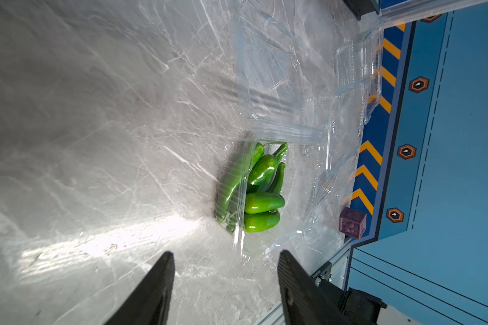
Looking at this frame, how far are the fingertips from the curved pepper at (x=264, y=167)? Answer in inches. -> 5.7
